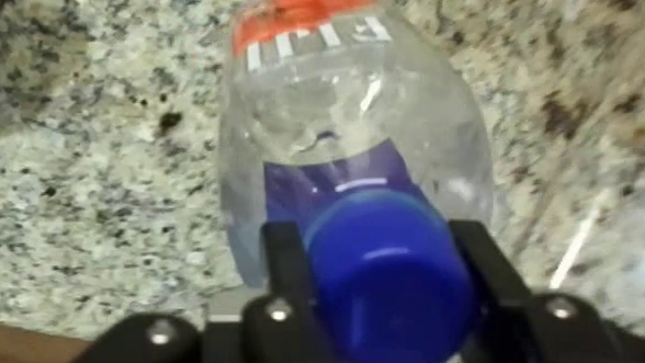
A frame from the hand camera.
Estimate the depth separation of the table seen at (54,92) relative to the blue cap seen at (393,290). Use mm. A rough figure will do. Answer in JSON.
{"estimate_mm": 223}
camera to the spot at (593,36) distance pls
Use mm. A rough figure will do. Answer in JSON.
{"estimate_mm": 367}
Estimate how far from the lens the spot at (554,38) is. Use mm. A rough figure will do. Answer in JSON.
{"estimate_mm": 391}
the spot at (116,42) vs the spot at (330,75), which is further away
Answer in JSON.
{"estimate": "spot at (116,42)"}
How much is the distance from the table seen at (54,92) to the blue cap seen at (393,290)? Use mm. A rough figure will do. Answer in JSON.
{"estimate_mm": 268}
